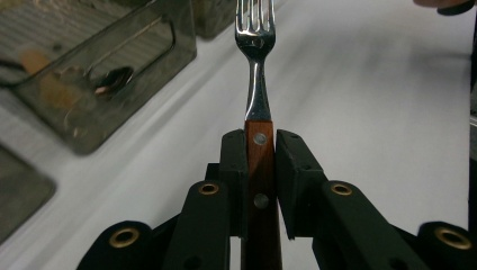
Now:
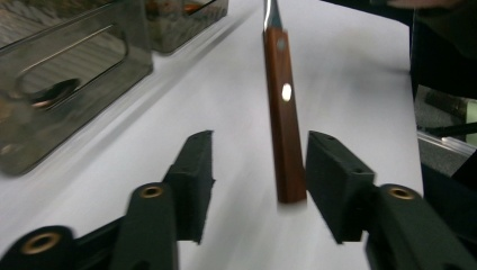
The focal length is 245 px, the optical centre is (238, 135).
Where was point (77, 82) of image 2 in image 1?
[130, 71]
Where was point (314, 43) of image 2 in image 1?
[362, 23]
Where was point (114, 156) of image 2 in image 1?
[164, 141]
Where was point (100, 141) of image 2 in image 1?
[151, 125]
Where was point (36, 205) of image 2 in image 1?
[101, 182]
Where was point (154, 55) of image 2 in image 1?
[197, 41]
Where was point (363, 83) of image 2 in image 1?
[415, 69]
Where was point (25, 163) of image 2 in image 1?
[90, 145]
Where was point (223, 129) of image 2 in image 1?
hidden
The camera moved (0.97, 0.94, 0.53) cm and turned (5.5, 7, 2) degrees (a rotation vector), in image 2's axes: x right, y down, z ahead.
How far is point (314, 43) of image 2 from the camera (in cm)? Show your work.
Same point in image 1: (362, 23)
Lens distortion: small
Corrected for the turn = (362, 23) rotated by (-5.5, -7, -2) degrees = (319, 52)
Shift in y = 52 - 43 = 9 px, too small to triangulate
Depth by eye ≈ 32.8 cm
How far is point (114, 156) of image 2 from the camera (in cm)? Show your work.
Same point in image 1: (164, 141)
Lens distortion: small
Corrected for the turn = (164, 141) rotated by (-5.5, -7, -2) degrees = (130, 169)
Shift in x = 130 - 114 = 16 px
Pixels from centre = 130 - 238 = -108 px
Depth = (focal length × move right - pixels from centre × move ahead) / shift = (245 × 0.97 - (-108) × 0.53) / 16 = (237.65 - (-57.24)) / 16 = 294.89 / 16 = 18.4 cm
